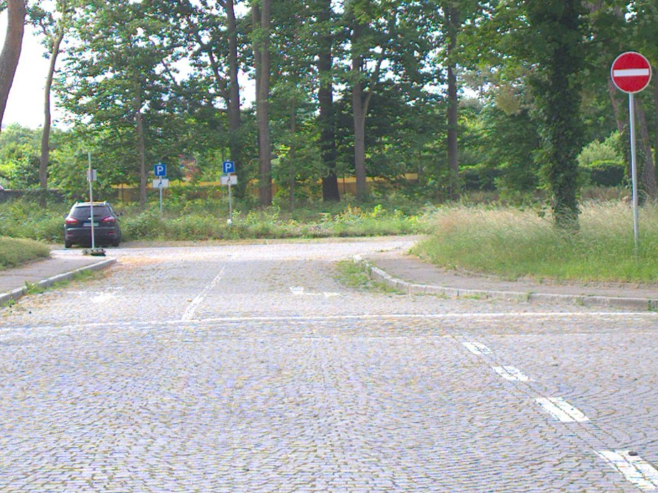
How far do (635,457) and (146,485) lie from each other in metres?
2.74

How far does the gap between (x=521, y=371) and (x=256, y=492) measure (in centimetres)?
713

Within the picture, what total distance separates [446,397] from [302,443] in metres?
2.86

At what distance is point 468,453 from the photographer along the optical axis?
12105 mm

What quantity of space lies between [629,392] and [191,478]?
16.3ft

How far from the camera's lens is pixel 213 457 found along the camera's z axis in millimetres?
12070

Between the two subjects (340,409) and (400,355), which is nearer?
(340,409)

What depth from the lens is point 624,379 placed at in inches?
654

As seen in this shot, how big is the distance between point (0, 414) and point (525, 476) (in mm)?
4809

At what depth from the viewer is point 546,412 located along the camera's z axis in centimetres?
1419

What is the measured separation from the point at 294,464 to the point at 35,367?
7348 millimetres

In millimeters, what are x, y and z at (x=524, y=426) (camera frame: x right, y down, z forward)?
(1212, 1113, 13385)

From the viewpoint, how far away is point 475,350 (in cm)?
2003

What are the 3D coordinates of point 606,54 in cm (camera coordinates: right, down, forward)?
(456, -315, 3536)

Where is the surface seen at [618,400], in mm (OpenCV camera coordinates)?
(1993, 1054, 14863)

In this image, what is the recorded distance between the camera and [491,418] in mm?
13836

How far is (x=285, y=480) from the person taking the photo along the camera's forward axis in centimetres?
1100

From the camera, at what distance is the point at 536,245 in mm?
35967

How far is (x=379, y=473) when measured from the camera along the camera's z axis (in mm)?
11260

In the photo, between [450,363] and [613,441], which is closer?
[613,441]

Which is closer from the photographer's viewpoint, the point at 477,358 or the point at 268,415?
the point at 268,415

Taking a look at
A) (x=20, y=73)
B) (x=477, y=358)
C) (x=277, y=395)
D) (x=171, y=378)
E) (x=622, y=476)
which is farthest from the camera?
(x=20, y=73)

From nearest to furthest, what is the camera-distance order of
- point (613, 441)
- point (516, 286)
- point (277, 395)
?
point (613, 441) → point (277, 395) → point (516, 286)
